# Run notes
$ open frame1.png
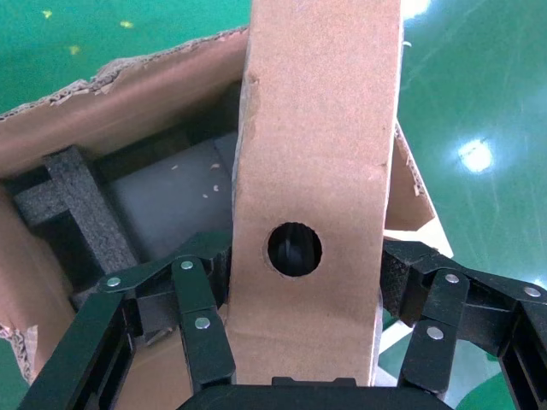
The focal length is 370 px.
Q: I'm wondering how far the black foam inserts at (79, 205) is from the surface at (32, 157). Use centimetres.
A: 7
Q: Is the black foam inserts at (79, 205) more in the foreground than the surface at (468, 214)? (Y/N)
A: Y
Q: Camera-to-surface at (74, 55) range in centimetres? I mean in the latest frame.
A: 49
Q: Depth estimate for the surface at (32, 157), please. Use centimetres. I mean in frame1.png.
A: 41
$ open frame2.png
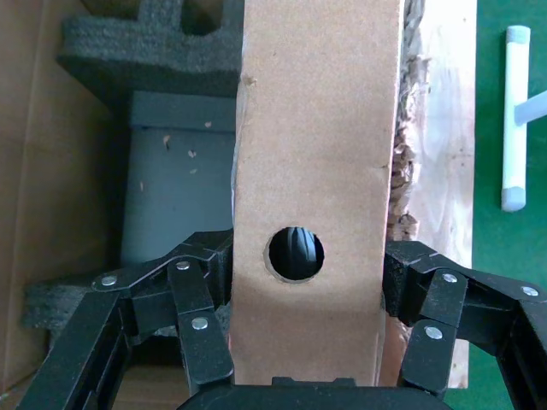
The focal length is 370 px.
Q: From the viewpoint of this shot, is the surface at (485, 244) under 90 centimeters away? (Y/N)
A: Y
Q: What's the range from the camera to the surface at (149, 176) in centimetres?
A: 45
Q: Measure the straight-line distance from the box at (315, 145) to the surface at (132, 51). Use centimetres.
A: 33
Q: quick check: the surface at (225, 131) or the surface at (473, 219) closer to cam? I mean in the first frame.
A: surface at (225, 131)
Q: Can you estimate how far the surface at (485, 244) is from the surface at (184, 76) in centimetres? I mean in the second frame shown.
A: 41
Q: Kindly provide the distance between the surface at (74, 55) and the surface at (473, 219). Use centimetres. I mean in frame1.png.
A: 73
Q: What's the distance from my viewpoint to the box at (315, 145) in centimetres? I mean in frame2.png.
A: 12
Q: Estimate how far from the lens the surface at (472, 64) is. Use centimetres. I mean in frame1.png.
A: 70
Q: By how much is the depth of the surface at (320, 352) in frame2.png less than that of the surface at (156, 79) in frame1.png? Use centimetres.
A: 23
